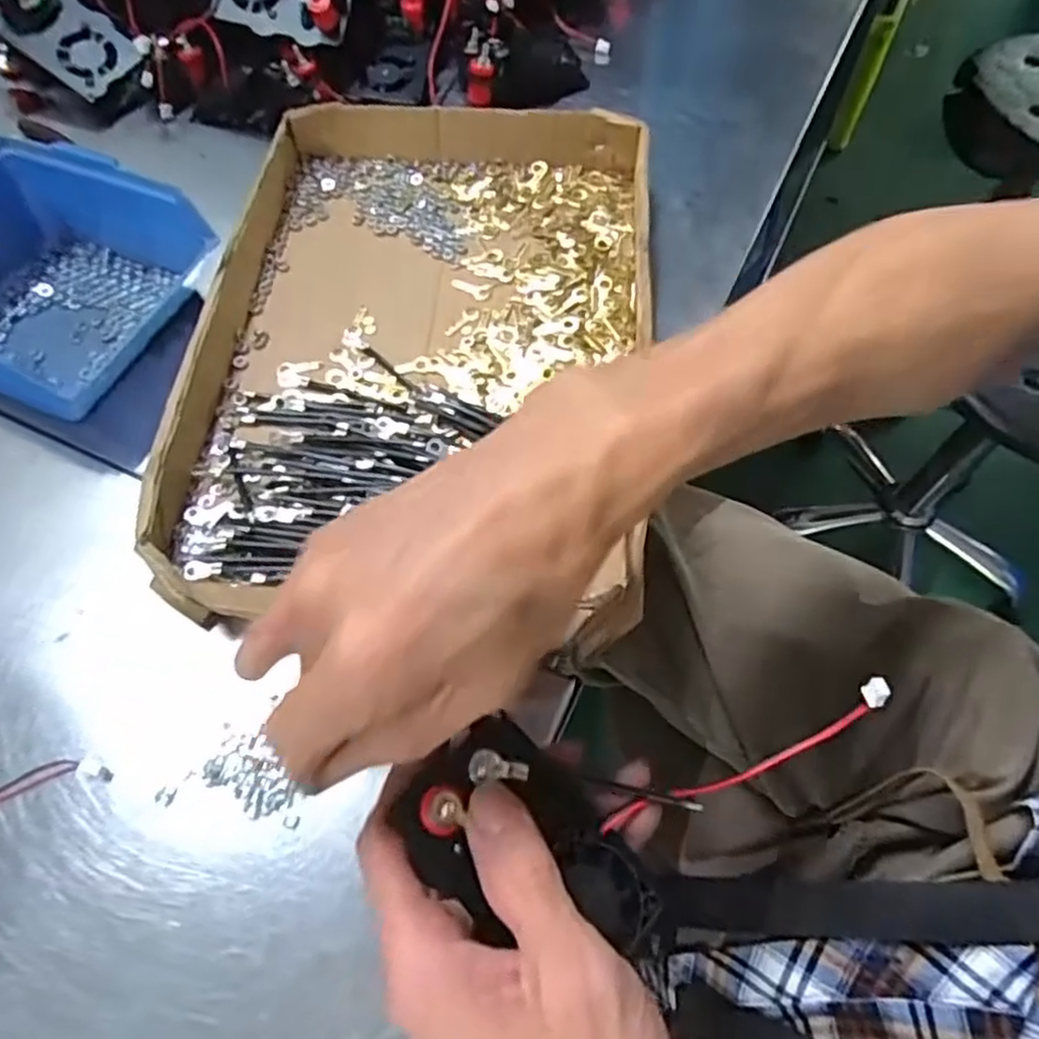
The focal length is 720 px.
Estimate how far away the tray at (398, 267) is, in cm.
38.0
